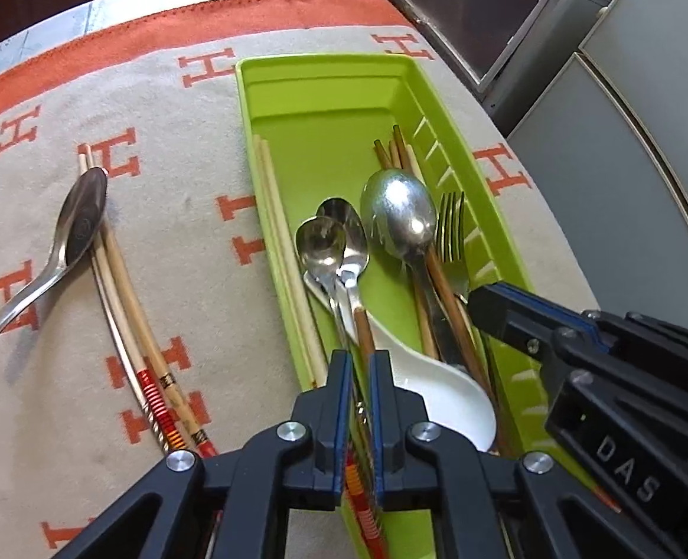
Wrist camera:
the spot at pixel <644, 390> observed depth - 6.6 centimeters
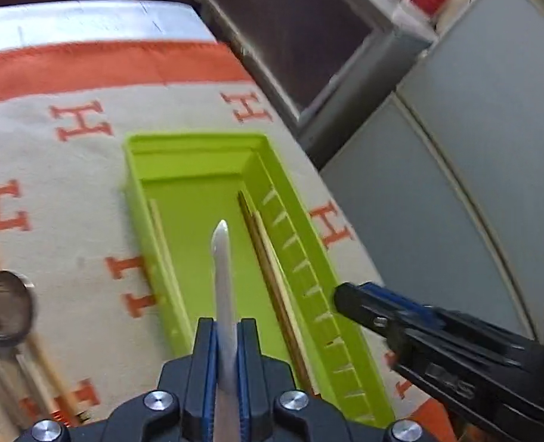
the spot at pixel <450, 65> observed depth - 53.7 centimeters
